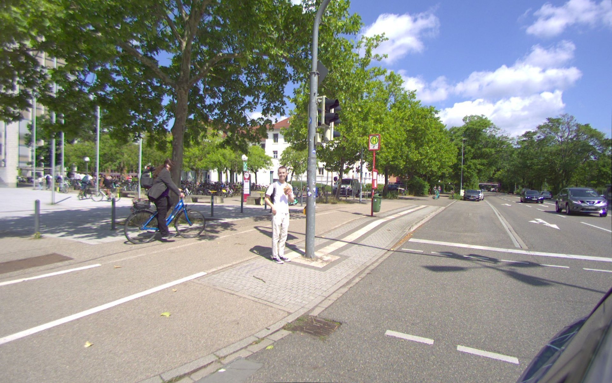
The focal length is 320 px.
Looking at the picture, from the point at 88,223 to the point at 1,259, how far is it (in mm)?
4755

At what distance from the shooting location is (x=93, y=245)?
643 cm

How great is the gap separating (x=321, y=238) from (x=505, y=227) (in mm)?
8227

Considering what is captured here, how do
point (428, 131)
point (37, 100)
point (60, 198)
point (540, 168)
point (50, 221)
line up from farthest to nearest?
1. point (540, 168)
2. point (428, 131)
3. point (60, 198)
4. point (50, 221)
5. point (37, 100)

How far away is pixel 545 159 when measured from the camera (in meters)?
66.1

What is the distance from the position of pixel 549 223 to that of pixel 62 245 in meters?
17.2

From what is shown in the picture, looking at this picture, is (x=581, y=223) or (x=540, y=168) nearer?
(x=581, y=223)

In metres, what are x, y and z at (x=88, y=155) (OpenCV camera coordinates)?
(-23.90, -3.48, 35.41)

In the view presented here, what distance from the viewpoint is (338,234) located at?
355 inches

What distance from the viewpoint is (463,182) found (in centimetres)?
4713

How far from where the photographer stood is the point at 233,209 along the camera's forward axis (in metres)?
15.1

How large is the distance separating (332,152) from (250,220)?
10237 mm

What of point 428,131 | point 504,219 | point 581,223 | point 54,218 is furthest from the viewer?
point 428,131

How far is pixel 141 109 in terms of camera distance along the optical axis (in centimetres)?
1107

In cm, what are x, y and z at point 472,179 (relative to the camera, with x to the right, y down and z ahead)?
(2723, -121, 5042)

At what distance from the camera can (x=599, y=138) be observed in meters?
57.5

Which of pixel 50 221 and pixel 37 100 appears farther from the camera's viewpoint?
pixel 50 221

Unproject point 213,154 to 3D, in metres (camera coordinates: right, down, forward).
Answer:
(-7.36, -2.61, 26.23)

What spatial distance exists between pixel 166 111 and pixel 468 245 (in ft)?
38.4

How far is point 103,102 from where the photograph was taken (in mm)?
9951

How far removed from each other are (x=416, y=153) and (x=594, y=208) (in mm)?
13429

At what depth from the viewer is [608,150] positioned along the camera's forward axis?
192ft
